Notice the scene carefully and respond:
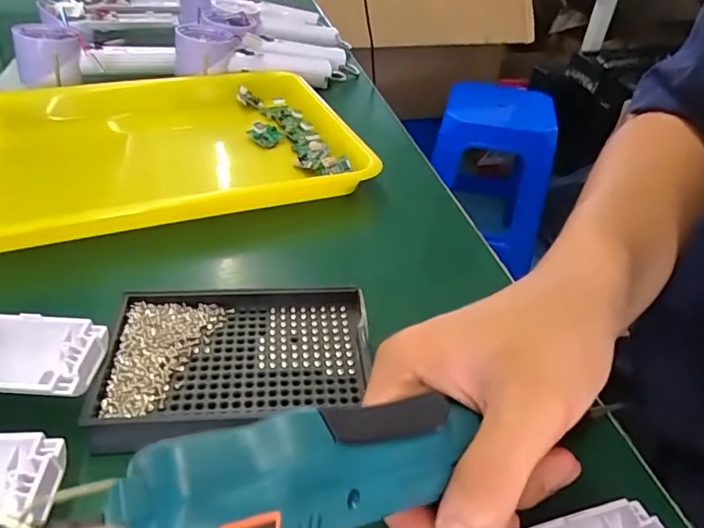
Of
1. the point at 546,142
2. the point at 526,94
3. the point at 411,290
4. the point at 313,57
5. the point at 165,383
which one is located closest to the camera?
the point at 165,383

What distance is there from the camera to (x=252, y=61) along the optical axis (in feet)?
1.887

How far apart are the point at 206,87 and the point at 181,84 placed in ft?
0.083

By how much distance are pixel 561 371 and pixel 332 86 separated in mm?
517

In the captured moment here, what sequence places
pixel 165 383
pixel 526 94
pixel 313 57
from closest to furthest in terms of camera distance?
pixel 165 383, pixel 313 57, pixel 526 94

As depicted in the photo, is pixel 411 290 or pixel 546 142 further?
pixel 546 142

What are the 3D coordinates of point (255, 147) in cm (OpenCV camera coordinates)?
(-9.1, -10.9, 47.8)

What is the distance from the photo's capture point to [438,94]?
1666 mm

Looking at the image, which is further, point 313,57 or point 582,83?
point 582,83

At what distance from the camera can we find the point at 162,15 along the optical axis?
70.4 centimetres

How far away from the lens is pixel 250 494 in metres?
0.133

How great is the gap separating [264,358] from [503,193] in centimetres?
159.3

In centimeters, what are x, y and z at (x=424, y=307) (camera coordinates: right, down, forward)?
(6.9, 4.1, 49.1)

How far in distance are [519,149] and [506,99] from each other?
19.7cm

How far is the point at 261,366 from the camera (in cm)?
27.0

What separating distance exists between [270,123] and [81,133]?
0.188 metres

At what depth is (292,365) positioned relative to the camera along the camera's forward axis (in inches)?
10.71

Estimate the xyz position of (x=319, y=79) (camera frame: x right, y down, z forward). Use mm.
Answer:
(-39, -218, 609)

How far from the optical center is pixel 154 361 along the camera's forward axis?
26.2cm

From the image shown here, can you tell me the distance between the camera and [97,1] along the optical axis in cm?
70.3

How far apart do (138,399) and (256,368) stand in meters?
0.059

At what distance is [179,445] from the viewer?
0.132 meters

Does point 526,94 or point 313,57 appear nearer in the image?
point 313,57
